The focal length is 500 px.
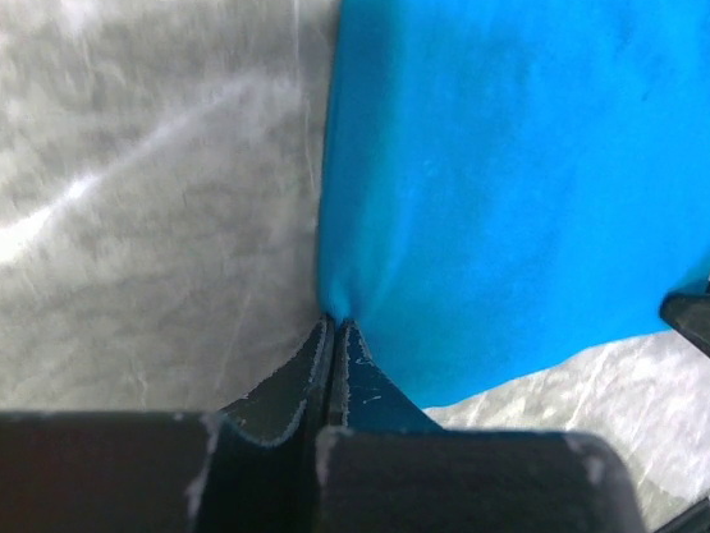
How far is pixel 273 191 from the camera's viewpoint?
0.129m

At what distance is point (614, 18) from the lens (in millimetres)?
161

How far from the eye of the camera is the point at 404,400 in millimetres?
86

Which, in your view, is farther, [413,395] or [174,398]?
[413,395]

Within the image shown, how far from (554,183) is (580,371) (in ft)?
0.359

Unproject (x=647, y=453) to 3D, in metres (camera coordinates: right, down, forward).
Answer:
(0.192, 0.122, 0.322)

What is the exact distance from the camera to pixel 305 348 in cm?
11.7

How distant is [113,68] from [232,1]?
1.16 inches

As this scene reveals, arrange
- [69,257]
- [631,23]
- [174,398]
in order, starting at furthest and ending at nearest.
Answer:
[631,23] → [174,398] → [69,257]

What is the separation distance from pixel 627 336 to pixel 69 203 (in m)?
0.238

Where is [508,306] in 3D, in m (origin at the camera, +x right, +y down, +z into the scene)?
(0.057, 0.015, 0.184)

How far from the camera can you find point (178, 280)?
0.409 ft

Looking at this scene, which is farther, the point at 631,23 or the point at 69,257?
the point at 631,23

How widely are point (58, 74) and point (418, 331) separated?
0.122m

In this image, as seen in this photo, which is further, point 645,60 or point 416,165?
point 645,60

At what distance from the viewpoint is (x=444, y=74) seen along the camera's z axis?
0.454 ft

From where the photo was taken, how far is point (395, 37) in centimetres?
12.8

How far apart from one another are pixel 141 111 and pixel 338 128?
0.048 metres

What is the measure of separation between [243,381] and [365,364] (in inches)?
2.12

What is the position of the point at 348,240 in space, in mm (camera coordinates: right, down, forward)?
(-2, -7, 144)

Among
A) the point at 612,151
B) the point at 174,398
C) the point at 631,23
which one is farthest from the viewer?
the point at 612,151

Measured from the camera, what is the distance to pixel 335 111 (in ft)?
0.425

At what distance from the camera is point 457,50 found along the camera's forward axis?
138 mm
